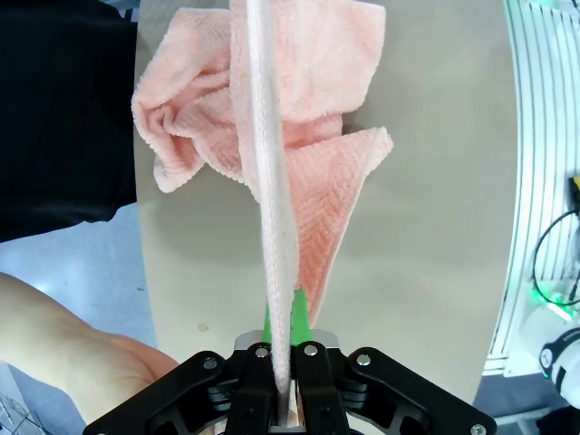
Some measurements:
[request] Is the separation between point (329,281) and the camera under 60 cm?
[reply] Yes
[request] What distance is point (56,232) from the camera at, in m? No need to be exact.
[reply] Approx. 1.67 m
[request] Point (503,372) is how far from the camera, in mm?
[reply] Approx. 602 mm
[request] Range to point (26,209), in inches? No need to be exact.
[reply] Approx. 14 in
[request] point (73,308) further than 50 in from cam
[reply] Yes
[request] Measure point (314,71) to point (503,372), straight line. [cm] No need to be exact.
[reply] Approx. 75 cm
